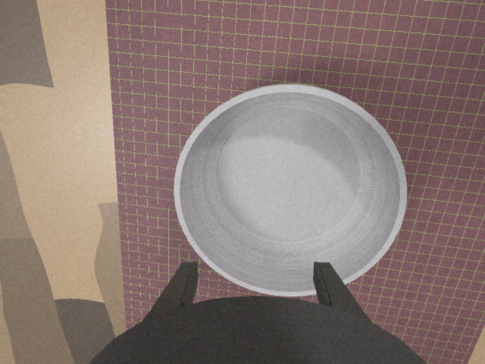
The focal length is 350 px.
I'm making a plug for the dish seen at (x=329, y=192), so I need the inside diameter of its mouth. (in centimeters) 12.4
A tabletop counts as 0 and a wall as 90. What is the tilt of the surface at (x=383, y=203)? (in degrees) 72
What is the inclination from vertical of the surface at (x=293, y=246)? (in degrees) 44
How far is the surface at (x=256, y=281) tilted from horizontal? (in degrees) 88
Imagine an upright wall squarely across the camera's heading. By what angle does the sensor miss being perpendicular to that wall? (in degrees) 23
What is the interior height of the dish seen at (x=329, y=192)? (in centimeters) 3.9
